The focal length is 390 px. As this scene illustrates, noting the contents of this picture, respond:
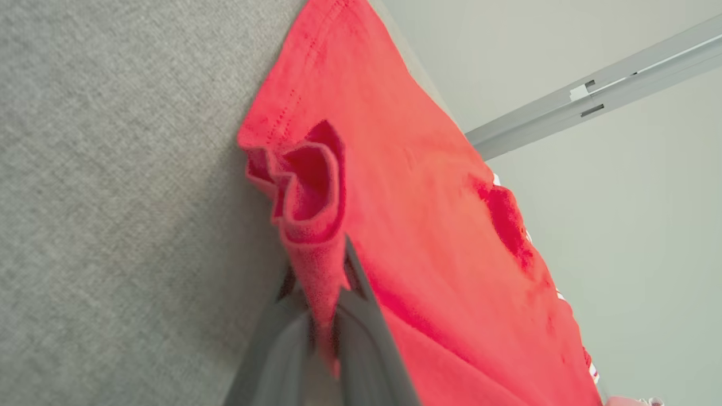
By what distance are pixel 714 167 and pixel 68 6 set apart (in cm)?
91.3

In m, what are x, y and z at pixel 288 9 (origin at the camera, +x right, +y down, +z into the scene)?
(-0.036, -0.096, 0.192)

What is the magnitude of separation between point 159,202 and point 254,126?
0.049 meters

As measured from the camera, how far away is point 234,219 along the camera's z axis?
12.2cm

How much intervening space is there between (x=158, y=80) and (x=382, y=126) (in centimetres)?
11.7

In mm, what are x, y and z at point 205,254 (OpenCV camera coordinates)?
(-46, 15, 109)

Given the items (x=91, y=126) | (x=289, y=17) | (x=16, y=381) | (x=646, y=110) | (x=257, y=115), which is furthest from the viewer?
(x=646, y=110)

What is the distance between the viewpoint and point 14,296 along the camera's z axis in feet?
0.233

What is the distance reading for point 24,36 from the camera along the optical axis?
0.087 meters

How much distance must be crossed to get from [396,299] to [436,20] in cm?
60.4

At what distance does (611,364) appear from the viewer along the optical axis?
1030 millimetres

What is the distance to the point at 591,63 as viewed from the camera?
655 millimetres

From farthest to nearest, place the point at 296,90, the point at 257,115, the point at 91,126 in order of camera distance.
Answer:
the point at 296,90
the point at 257,115
the point at 91,126

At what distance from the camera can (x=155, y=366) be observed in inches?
3.53

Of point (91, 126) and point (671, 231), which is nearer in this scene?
point (91, 126)

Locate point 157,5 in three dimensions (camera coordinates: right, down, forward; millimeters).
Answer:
(-69, -68, 125)

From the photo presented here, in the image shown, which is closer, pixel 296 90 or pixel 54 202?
pixel 54 202

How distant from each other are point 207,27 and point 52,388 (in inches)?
4.99

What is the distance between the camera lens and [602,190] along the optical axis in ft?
2.560

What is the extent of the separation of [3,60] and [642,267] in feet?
3.385

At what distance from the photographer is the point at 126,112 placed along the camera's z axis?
10.3cm

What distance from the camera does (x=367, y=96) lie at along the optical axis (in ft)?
0.672
